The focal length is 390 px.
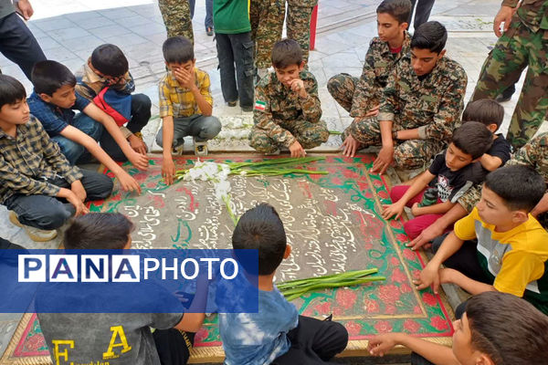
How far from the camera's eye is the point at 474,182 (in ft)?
7.85

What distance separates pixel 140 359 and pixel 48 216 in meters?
1.37

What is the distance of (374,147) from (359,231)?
3.64ft

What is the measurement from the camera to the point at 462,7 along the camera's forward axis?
7.50m

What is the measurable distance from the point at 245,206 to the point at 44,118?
151cm

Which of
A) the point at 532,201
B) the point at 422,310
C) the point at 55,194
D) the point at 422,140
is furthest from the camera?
the point at 422,140

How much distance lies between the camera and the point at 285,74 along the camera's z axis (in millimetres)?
2854

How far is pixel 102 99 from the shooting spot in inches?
118

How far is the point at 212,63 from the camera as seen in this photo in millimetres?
5094

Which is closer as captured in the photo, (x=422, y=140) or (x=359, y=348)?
(x=359, y=348)

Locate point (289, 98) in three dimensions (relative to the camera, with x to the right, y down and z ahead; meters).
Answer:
(0.12, -0.68, 3.15)

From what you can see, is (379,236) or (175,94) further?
(175,94)

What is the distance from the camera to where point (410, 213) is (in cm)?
280

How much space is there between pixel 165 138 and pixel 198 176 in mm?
383

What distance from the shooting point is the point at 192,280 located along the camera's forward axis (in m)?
2.26

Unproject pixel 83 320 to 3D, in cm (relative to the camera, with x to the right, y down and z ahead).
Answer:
(-66, 48, 137)

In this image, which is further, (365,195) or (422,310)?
(365,195)

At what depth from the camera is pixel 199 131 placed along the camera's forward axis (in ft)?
10.6

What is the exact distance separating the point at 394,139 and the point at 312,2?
1911 mm

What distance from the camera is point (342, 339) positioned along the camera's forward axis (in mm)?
1818

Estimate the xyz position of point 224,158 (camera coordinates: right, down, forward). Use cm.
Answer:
(-41, -20, 327)

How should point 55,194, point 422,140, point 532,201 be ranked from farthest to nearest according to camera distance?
1. point 422,140
2. point 55,194
3. point 532,201

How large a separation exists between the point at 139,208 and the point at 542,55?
3.13 meters
